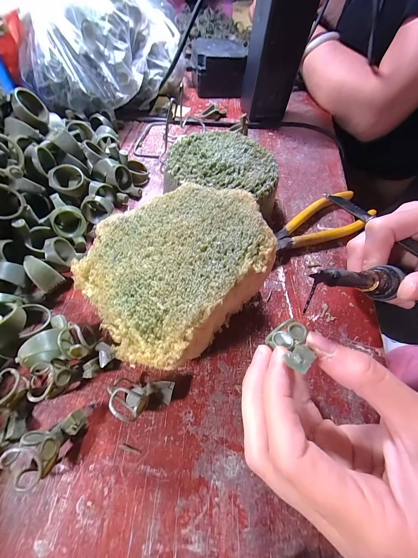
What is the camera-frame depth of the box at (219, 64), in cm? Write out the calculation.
Edge pixels: (219, 39), (219, 98)
True size across the line of sight: about 9.2 cm
Size in pixels = 98 - 39 = 59 px
Focal length: about 220 px
Distance from the camera = focal length * true size / size in pixels = 220 * 9.2 / 59 = 34.3 cm
